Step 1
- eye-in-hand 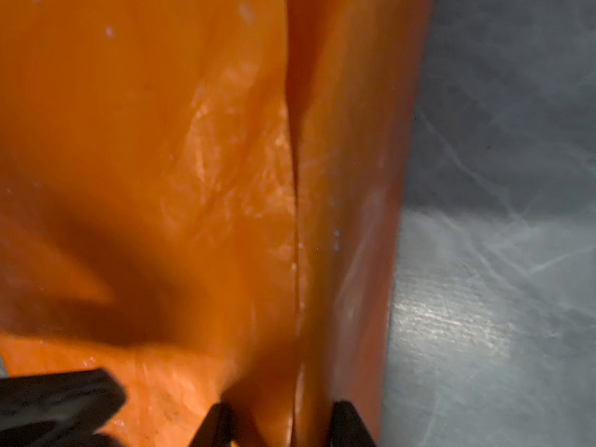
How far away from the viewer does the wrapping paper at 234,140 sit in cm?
6.7
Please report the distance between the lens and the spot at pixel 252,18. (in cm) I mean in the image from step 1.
5.9
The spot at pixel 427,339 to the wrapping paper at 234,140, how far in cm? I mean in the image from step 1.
11.8
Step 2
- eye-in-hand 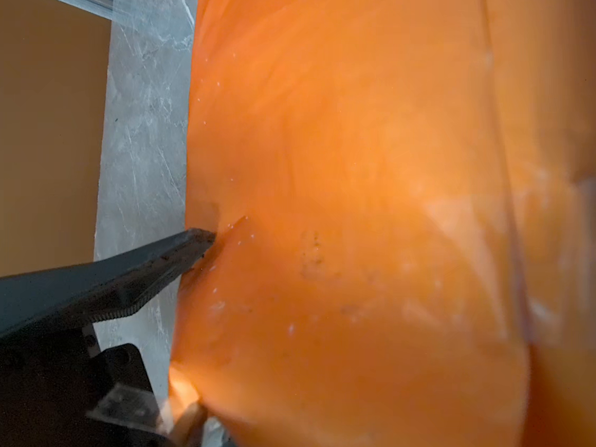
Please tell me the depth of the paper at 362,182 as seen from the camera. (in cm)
6.9
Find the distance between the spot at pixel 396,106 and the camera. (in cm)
6.4
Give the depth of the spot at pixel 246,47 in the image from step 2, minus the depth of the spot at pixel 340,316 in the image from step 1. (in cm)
2.8
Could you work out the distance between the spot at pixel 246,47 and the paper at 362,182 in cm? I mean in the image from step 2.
7.0
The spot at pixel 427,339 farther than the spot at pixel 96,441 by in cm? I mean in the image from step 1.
6.8
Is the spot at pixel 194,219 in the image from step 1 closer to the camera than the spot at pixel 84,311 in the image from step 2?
yes
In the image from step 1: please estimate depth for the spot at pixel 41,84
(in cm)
8.0
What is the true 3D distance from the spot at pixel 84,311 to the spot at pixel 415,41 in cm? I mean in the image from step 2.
13.9
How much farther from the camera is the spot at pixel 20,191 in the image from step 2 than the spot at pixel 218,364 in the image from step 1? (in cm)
49.9
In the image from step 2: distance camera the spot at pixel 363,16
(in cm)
7.1
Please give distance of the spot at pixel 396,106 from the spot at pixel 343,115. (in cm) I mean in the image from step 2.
1.3
